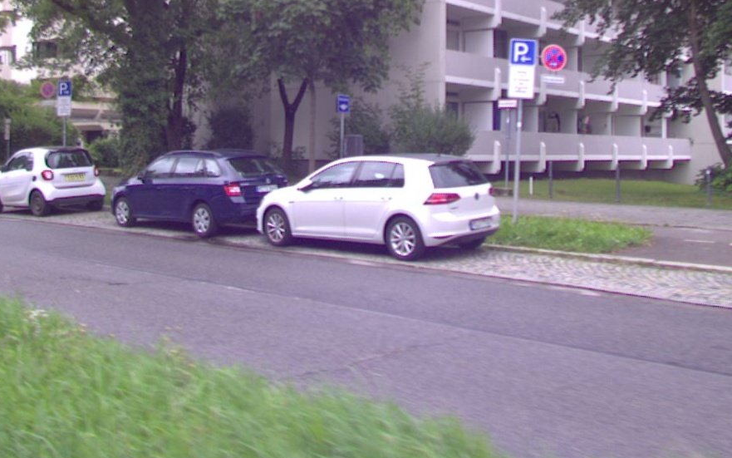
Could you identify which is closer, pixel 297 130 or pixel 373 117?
pixel 373 117

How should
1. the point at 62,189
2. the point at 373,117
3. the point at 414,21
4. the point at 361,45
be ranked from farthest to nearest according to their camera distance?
the point at 373,117 → the point at 414,21 → the point at 62,189 → the point at 361,45

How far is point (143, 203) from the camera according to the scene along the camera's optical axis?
15627mm

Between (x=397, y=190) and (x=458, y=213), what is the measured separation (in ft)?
3.01

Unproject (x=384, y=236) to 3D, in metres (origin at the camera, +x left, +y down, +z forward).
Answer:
(-0.25, 0.09, 11.93)

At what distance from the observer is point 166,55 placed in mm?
21444

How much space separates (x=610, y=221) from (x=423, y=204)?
572cm

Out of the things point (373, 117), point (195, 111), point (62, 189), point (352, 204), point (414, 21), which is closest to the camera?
point (352, 204)

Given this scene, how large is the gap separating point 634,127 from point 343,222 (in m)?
31.7

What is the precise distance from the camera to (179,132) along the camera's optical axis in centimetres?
3357

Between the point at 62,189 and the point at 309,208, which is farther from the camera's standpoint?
the point at 62,189

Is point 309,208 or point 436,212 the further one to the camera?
point 309,208

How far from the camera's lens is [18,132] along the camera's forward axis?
40.8 metres

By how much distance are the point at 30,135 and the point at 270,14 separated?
2938cm

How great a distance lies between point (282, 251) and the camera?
13088 mm

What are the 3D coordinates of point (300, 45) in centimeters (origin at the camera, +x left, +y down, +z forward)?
(121, -328, 1495)

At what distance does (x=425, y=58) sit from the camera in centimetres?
2745

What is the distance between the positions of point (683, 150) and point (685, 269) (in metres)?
36.3

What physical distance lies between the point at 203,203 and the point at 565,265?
270 inches

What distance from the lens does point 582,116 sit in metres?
38.5

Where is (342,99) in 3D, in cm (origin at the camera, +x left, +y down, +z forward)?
(72, -387, 2519)

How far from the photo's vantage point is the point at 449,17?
2999 centimetres

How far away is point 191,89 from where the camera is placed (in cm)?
3594
